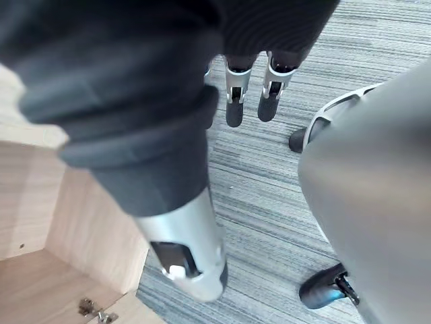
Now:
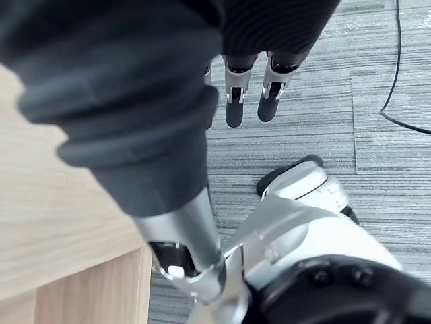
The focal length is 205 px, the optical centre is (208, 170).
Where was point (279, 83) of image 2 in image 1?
on the gripper
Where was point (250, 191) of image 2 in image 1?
[280, 140]
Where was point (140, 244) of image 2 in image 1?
hidden
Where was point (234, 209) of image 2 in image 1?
[257, 155]
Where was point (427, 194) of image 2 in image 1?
out of view
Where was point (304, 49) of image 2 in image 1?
on the gripper
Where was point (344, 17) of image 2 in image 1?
out of view
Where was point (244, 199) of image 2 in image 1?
[271, 147]
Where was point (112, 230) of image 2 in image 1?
hidden
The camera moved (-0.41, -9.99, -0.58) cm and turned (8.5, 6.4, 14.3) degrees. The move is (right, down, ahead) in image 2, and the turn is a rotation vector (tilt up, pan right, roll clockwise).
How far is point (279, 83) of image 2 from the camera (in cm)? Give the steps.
In image 1: it moves with the camera, so can't triangulate
Depth by eye ~ 14.8 cm
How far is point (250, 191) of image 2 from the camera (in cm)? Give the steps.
In image 1: (280, 140)
Lens distortion: small
With the camera's turn undone = (280, 140) rotated by (-8.5, -6.4, -14.3) degrees = (249, 158)
Disparity in y = 158 - 191 = -33 px
Pixels from centre = 158 - 170 = -12 px
Depth = (focal length * move down - pixels from centre * move ahead) / disparity = (205 * (-9.99) - (-12) * (-0.58)) / (-33) = (-2047.95 - 6.96) / (-33) = -2054.91 / (-33) = 62.3 cm
